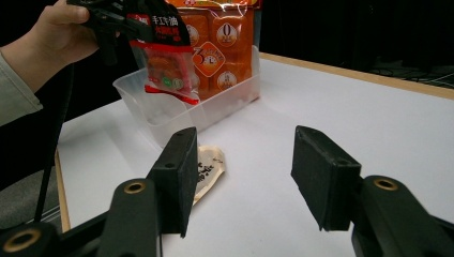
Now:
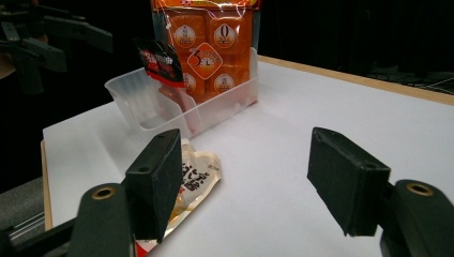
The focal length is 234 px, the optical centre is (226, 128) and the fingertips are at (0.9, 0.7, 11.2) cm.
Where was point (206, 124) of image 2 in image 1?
[210, 120]
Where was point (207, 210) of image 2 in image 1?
[212, 200]
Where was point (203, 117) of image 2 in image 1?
[208, 113]
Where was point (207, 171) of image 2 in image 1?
[212, 163]
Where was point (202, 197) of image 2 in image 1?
[207, 188]
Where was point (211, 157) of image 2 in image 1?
[215, 151]
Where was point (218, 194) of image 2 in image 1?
[222, 185]
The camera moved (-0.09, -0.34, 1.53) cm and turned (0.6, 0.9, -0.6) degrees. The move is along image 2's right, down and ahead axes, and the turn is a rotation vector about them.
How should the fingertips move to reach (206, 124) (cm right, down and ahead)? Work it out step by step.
In image 1: (210, 120)
Lens distortion: small
Corrected for the turn = (210, 120) rotated by (-0.6, -0.9, 0.6) degrees = (206, 122)
Disparity in y = 122 - 124 = -2 px, too small to triangulate
Estimated depth: about 37.0 cm
Right of the camera = (x - centre x) * depth / focal length = (206 - 226) * 37.0 / 234 = -3.2 cm
Down from the camera = (y - centre y) * depth / focal length = (124 - 128) * 37.0 / 234 = -0.6 cm
Offset = (right, down, depth) - fingertips = (-3.2, -0.6, 37.0) - (0.9, 0.7, 11.2) = (-4.1, -1.3, 25.8) cm
If I closed now, would that point be between the fingertips? no
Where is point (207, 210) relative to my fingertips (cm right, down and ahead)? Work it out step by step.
In image 1: (212, 200)
Lens distortion: small
Corrected for the turn = (212, 200) rotated by (-0.6, -0.9, 0.6) degrees = (207, 203)
Disparity in y = 203 - 210 = -7 px, too small to triangulate
Estimated depth: about 25.1 cm
Right of the camera = (x - centre x) * depth / focal length = (207 - 226) * 25.1 / 234 = -2.0 cm
Down from the camera = (y - centre y) * depth / focal length = (210 - 128) * 25.1 / 234 = 8.8 cm
Offset = (right, down, depth) - fingertips = (-2.0, 8.8, 25.1) - (0.9, 0.7, 11.2) = (-2.9, 8.1, 13.9) cm
If I closed now, would that point be between the fingertips? no
